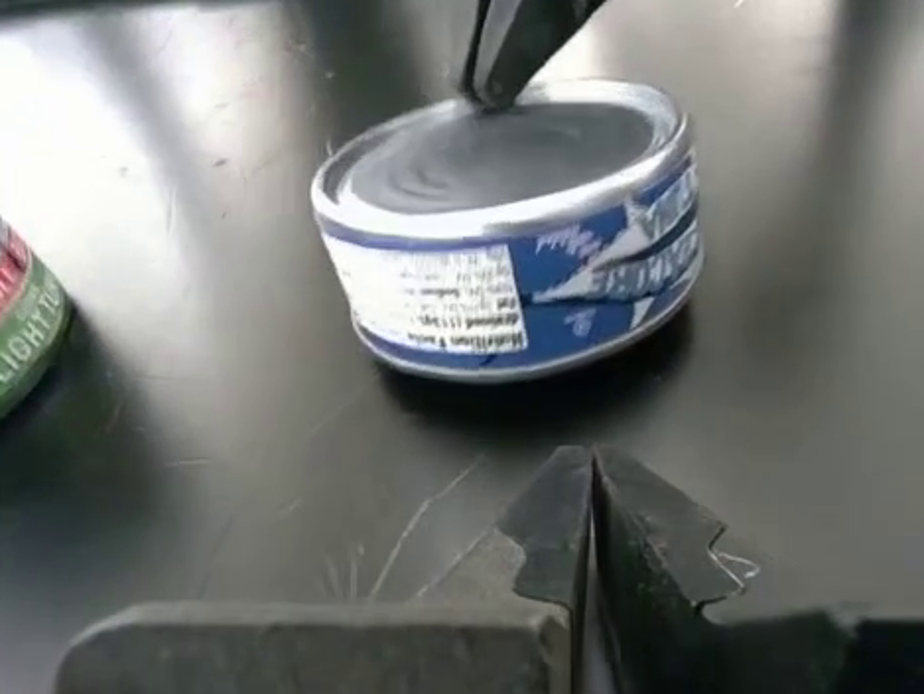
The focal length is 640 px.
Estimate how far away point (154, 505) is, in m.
0.132
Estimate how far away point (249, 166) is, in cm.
22.5
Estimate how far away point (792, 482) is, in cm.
11.8
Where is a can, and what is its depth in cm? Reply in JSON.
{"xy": [507, 219], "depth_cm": 11.2}
